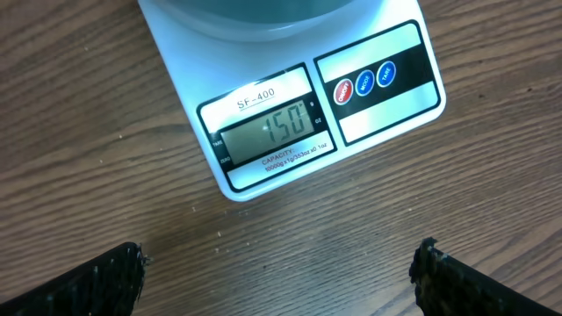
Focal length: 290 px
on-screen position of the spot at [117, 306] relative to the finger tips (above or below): below
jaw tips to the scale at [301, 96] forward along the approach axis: 98 millimetres
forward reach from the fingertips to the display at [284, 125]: 91 millimetres
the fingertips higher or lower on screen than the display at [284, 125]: lower
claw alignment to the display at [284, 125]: right by 2 millimetres; up by 15 millimetres
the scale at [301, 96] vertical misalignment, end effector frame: up by 31 millimetres
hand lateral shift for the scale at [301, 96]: right by 12 millimetres
